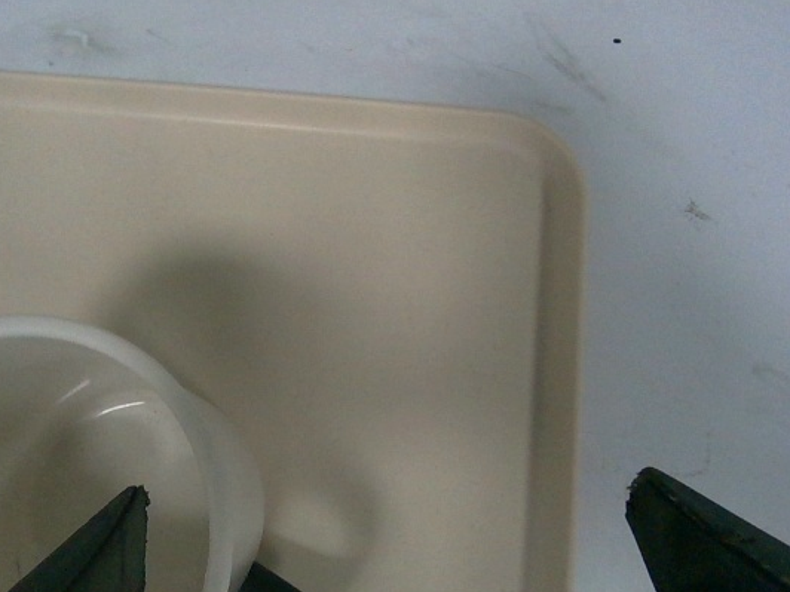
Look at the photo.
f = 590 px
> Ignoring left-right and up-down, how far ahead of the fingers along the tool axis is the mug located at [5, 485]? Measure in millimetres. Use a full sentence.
In the pointing direction, the distance still to close between the jaws and the mug located at [5, 485] is 65 mm.
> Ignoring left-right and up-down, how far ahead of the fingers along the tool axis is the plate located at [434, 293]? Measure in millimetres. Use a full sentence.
In the pointing direction, the distance still to close between the jaws and the plate located at [434, 293] is 124 mm.
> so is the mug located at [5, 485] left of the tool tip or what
yes
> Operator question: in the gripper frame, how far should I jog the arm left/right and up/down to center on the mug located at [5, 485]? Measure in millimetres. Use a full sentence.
In gripper coordinates, pointing the fingers straight at the mug located at [5, 485] calls for a shift of 107 mm to the left and 59 mm down.
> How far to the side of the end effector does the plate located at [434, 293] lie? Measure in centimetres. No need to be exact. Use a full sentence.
Seen from the wrist camera, the plate located at [434, 293] is offset from the fingertips by 3 cm to the right.
